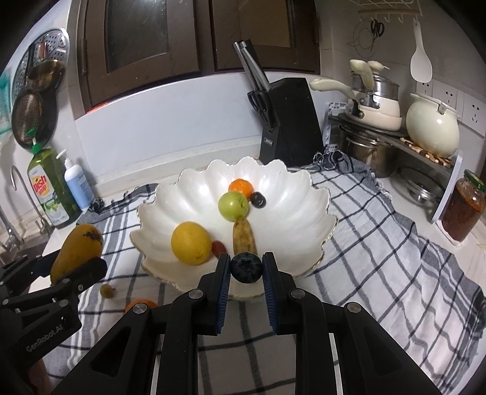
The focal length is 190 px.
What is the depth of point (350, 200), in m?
0.349
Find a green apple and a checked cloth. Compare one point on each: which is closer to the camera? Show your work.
Green apple: pixel (233, 206), depth ≈ 28.9 cm
Checked cloth: pixel (377, 263), depth ≈ 22.4 cm
Compare the depths: 22.4 < 28.9
Closer: checked cloth
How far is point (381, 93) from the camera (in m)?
0.302
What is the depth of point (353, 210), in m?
0.323
